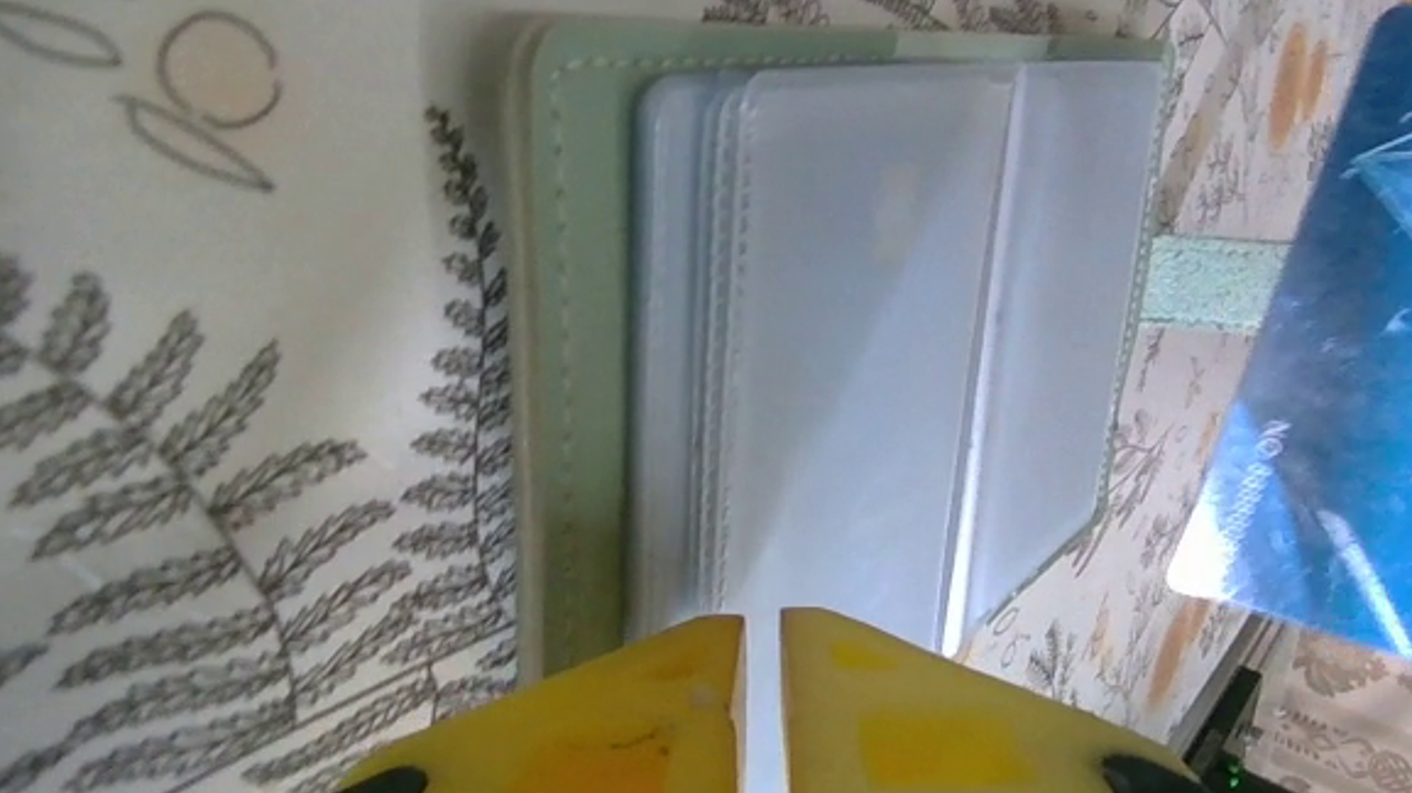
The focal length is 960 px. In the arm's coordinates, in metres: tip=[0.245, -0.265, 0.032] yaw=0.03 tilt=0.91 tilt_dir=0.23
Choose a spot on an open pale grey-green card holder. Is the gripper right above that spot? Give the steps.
Open pale grey-green card holder: at (573, 358)
Where the gripper would land: (636, 595)
Error right in the picture ≈ -0.013 m
Error up in the picture ≈ 0.033 m
Picture right, in the arm's axes = (cos(yaw), sin(yaw)) = (cos(0.03), sin(0.03)) = (1.000, 0.030)
Picture up, in the arm's axes = (-sin(yaw), cos(yaw)) = (-0.030, 1.000)
Move = error right * picture right + error up * picture up = -0.013 * (1.000, 0.030) + 0.033 * (-0.030, 1.000) = (-0.014, 0.033) m
Goal = tip + move = (0.245, -0.265) + (-0.014, 0.033) = (0.231, -0.232) m
Distance to move = sqrt((-0.014)^2 + 0.033^2) = 0.036 m
Lined up (within 0.02 m)? 0.036 >= 0.02, so no
